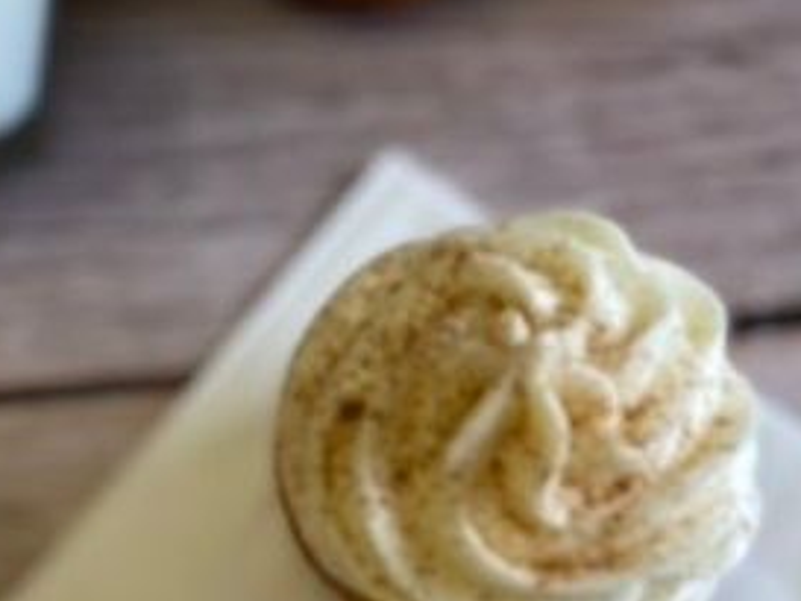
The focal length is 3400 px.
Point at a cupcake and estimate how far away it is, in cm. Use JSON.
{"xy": [517, 444], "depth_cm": 47.2}
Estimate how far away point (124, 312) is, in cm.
56.0
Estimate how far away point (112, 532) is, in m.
0.535
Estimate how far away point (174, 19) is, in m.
0.587
